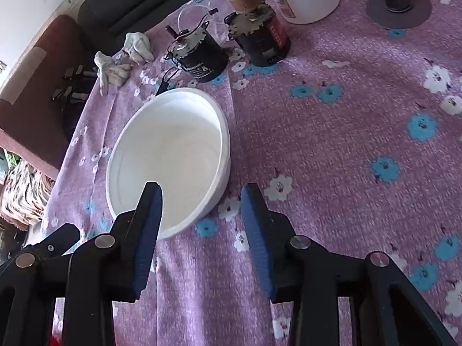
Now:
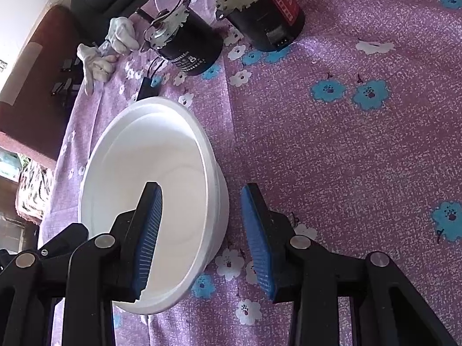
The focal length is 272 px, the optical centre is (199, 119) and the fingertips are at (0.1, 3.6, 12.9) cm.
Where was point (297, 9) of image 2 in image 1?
[285, 37]
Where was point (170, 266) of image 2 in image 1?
[178, 213]
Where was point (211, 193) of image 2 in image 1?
[222, 155]
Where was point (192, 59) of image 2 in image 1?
[204, 69]
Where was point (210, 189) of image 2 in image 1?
[222, 153]
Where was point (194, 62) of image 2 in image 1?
[206, 71]
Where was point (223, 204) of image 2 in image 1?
[227, 164]
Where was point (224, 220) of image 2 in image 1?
[226, 176]
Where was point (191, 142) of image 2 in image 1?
[207, 122]
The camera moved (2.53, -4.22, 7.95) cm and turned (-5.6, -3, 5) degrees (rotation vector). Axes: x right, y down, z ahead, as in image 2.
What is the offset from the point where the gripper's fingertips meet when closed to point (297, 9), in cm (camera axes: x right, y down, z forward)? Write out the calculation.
Same point in image 1: (285, 37)
Lens distortion: too large to triangulate
Depth ~ 20.1 cm
Right of the camera ~ 8.1 cm
Down from the camera ~ -9.1 cm
Offset = (right, down, depth) - fingertips = (8.1, -9.1, 20.1) - (0.1, 3.6, 12.9) = (8.0, -12.7, 7.2) cm
Between the fingers? no
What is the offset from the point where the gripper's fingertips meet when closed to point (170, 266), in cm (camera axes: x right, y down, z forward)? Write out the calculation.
Same point in image 1: (178, 213)
Lens distortion: too large to triangulate
Depth ~ 18.5 cm
Right of the camera ~ -2.2 cm
Down from the camera ~ 11.2 cm
Offset = (right, down, depth) - fingertips = (-2.2, 11.2, 18.5) - (0.1, 3.6, 12.9) = (-2.3, 7.6, 5.6) cm
Between the fingers? no
